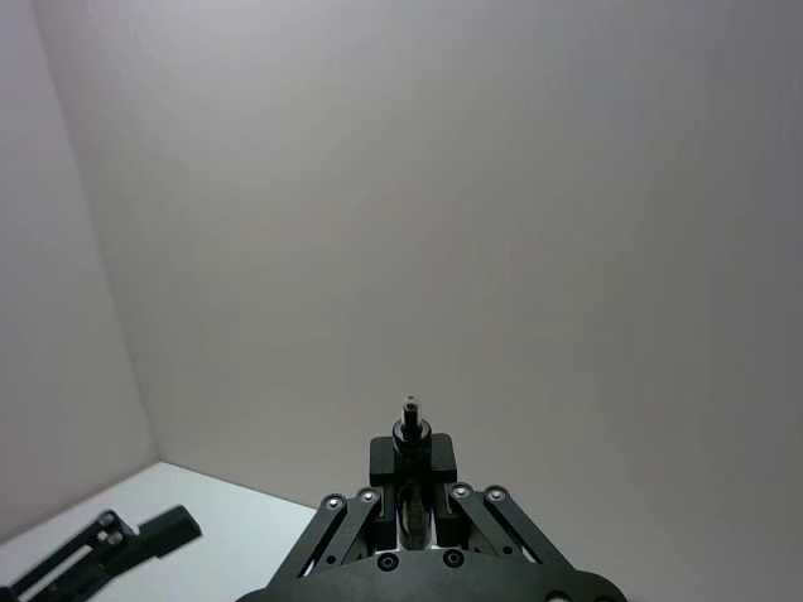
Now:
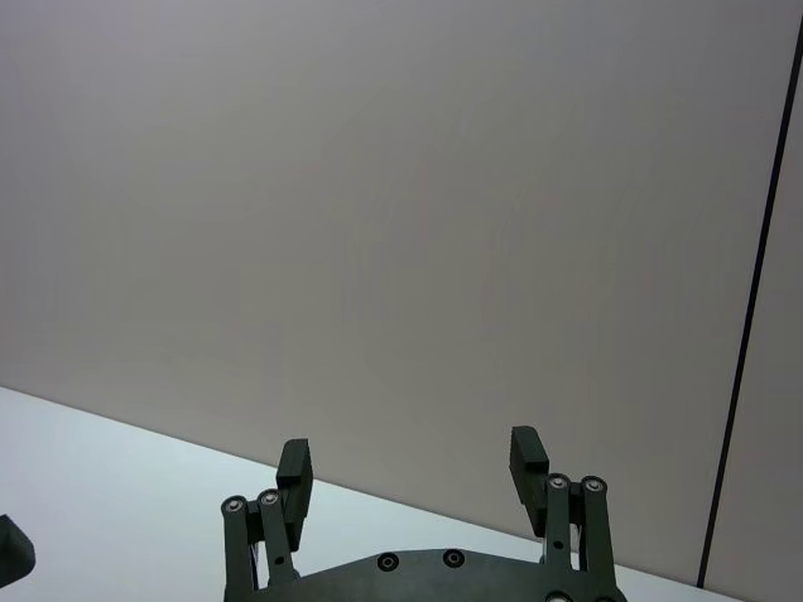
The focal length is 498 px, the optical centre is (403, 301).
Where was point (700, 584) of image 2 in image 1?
out of view
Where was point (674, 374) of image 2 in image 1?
out of view
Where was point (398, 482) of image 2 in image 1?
hidden
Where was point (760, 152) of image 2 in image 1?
out of view
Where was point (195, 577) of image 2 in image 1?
out of view
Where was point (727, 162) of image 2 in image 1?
out of view
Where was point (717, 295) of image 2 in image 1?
out of view
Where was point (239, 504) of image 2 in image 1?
on the gripper
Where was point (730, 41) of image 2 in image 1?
out of view
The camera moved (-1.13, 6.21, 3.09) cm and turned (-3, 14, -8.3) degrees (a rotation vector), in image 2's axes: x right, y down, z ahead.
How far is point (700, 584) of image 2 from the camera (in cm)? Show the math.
In image 1: out of view, so can't triangulate
Estimated depth ≈ 47.0 cm
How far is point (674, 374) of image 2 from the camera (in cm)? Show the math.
In image 1: out of view, so can't triangulate
Estimated depth ≈ 42.4 cm
